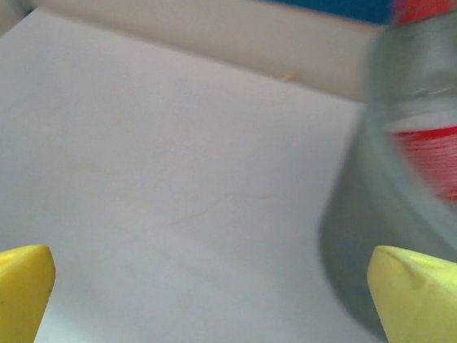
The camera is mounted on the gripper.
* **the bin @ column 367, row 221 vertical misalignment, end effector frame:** 7.9 centimeters down
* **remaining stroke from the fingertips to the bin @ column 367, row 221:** 11.3 centimeters
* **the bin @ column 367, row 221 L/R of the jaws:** right
